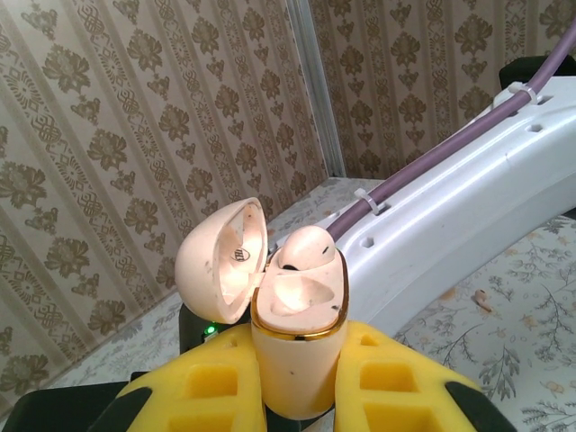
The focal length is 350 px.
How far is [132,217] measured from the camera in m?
0.660

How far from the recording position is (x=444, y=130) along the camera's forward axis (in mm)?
800

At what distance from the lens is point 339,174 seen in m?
1.052

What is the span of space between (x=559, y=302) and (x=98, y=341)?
73.1 centimetres

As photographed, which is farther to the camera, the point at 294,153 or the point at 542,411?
the point at 294,153

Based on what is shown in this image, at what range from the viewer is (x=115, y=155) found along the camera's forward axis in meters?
0.625

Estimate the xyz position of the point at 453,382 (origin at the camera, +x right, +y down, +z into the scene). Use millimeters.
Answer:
(29, 30, 62)

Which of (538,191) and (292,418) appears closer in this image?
(292,418)

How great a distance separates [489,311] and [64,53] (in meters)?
0.735

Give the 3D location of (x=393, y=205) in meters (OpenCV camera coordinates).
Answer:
(0.047, -0.005, 0.162)

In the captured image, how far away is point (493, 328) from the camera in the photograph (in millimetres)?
428

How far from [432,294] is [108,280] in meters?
0.629

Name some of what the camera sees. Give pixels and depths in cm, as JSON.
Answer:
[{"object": "cream charging case", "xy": [297, 315], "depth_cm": 7.4}]

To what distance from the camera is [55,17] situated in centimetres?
53.9

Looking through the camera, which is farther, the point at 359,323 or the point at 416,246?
the point at 416,246

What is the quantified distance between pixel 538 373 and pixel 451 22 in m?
0.636

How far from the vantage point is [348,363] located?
0.227 ft

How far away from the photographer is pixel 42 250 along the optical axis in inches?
22.13
